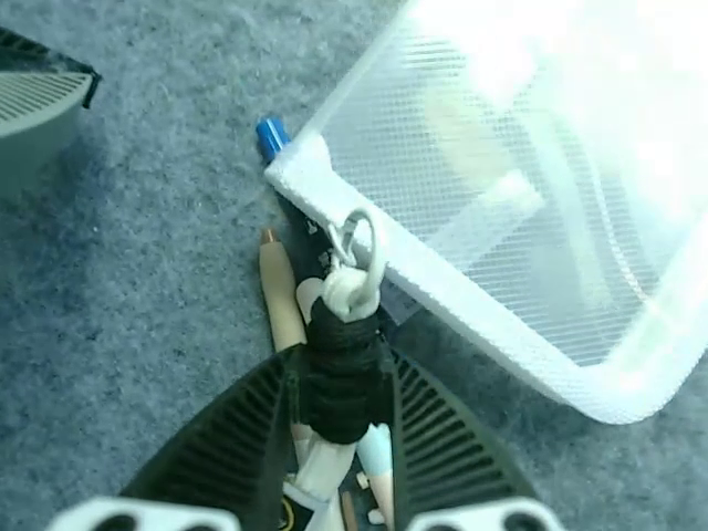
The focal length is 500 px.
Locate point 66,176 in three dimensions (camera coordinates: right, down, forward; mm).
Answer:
(-104, -31, 173)

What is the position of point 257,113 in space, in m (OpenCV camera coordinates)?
(-0.039, -0.053, 0.175)

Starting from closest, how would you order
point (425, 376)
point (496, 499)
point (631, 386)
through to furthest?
point (496, 499)
point (425, 376)
point (631, 386)

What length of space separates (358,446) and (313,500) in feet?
0.124

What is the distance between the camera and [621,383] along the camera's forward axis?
15.7cm

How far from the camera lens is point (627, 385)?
0.515 ft

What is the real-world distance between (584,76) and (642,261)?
6.7 cm

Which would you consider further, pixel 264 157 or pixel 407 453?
pixel 264 157

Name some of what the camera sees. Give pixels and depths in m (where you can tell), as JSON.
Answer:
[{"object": "zip ring", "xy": [356, 237]}, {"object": "black-wrapped pull tag", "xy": [337, 344], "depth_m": 0.110}]

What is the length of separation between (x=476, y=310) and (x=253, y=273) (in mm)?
75

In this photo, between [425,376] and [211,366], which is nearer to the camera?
[425,376]

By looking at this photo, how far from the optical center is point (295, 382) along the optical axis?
4.37 inches

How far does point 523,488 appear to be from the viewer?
8.1 cm

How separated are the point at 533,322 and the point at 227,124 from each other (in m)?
0.125

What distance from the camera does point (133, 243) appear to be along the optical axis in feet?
0.559

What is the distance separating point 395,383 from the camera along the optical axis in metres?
0.108

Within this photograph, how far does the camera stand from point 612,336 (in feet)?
0.543

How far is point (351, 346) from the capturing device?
0.365 ft
